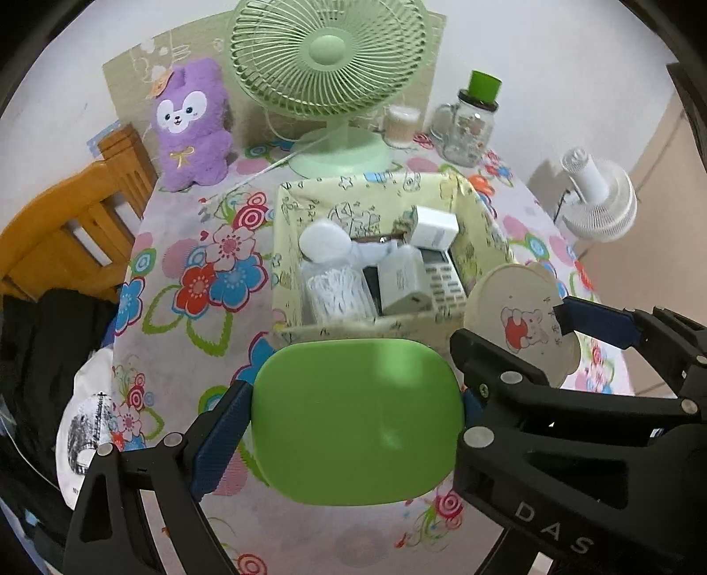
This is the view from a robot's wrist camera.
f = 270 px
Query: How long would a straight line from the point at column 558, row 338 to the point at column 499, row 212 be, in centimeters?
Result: 33.2 centimeters.
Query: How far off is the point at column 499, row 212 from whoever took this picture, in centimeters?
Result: 37.6 centimeters.
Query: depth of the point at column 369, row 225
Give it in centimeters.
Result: 28.6 centimeters.
